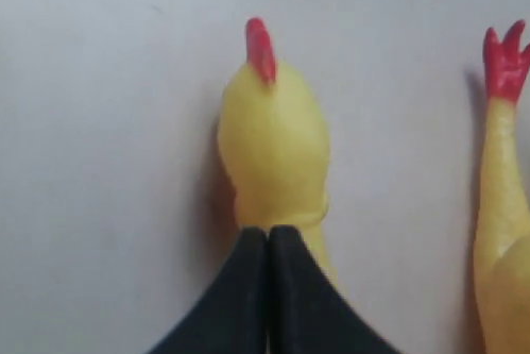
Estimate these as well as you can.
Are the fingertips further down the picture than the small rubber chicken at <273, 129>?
yes
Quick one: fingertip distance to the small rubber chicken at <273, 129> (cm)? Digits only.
5.3
